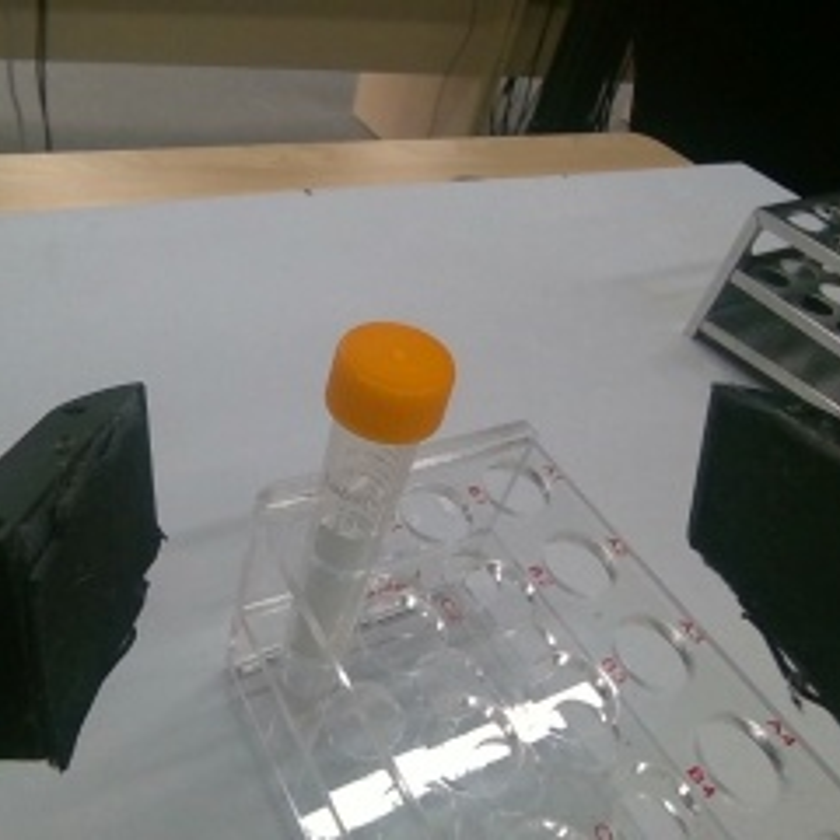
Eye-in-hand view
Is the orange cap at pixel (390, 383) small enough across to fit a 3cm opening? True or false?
true

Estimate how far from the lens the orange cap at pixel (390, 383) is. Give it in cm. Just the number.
12.4

